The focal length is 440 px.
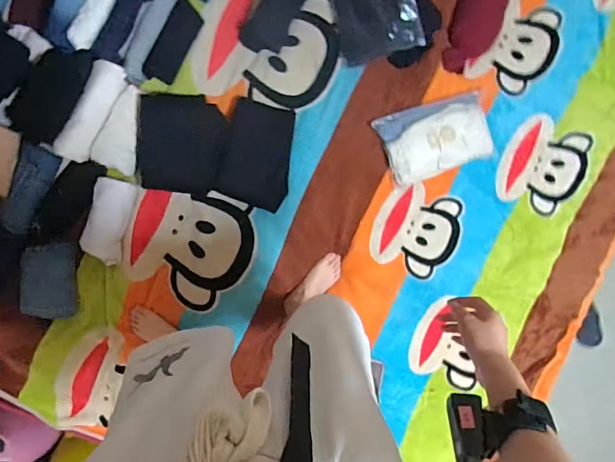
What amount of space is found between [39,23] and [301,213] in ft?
2.800

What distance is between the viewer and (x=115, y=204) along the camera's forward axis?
1194mm

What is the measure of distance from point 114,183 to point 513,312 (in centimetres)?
121.1

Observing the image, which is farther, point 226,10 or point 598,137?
point 598,137

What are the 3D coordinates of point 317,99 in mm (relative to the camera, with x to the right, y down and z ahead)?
(23, -362, 1239)

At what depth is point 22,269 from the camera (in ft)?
3.812

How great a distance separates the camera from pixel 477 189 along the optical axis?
1.326 m

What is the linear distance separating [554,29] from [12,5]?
1411mm

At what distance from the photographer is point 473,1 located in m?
1.274

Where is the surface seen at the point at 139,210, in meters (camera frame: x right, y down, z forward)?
(-0.474, -0.059, 1.214)

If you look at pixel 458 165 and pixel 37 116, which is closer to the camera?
pixel 37 116

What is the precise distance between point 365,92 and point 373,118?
0.071m

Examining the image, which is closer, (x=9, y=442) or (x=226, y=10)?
(x=226, y=10)

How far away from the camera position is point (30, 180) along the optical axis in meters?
1.098

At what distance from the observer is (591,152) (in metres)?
1.322

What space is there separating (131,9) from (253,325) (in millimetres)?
924

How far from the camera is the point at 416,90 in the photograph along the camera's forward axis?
4.196 feet

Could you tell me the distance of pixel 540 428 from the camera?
0.438 m

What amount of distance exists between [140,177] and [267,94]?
0.420m

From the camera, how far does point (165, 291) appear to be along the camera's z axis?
49.41 inches

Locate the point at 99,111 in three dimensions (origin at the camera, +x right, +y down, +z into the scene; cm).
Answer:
(-54.8, -31.5, 112.3)
